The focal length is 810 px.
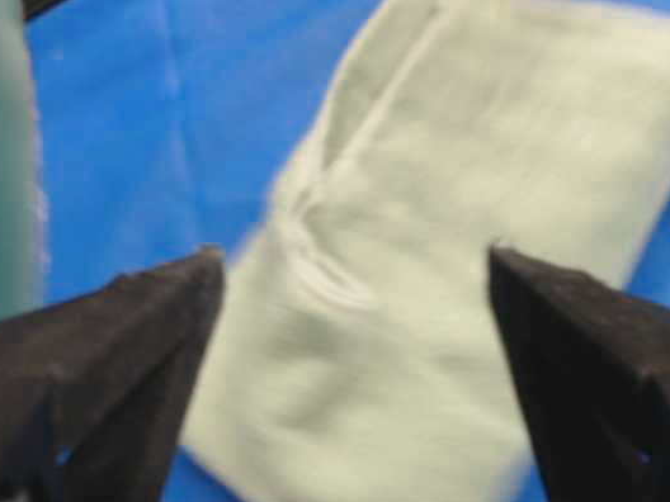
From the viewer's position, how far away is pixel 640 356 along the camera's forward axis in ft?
0.33

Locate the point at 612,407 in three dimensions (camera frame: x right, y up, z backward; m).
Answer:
(0.036, -0.020, -0.105)

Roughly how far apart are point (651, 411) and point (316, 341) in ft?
0.97

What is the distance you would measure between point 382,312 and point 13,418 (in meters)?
0.30

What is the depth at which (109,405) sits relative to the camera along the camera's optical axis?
0.10 m

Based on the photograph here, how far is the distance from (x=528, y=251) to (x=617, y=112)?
7.5 cm

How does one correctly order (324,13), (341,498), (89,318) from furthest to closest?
1. (324,13)
2. (341,498)
3. (89,318)

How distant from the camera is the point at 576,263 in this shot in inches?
14.46

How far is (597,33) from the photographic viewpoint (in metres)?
0.38

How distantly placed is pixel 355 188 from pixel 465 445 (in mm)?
141

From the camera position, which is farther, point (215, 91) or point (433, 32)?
point (215, 91)

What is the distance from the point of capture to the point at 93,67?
2.175 feet

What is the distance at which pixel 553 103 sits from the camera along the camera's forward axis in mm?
378

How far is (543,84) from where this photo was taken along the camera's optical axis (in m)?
0.38

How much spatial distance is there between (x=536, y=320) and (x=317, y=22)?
465 millimetres

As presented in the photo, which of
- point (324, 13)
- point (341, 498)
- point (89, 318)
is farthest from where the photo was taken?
point (324, 13)

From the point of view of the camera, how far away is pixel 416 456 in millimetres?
367

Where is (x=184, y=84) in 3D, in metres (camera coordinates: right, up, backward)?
(-0.112, 0.125, -0.601)

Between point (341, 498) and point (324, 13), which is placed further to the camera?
point (324, 13)

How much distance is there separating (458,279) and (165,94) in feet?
1.06

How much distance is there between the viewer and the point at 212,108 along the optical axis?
57.7 cm

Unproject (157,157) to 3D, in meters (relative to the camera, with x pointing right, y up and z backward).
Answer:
(-0.127, 0.067, -0.579)

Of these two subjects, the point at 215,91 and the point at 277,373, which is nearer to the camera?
the point at 277,373
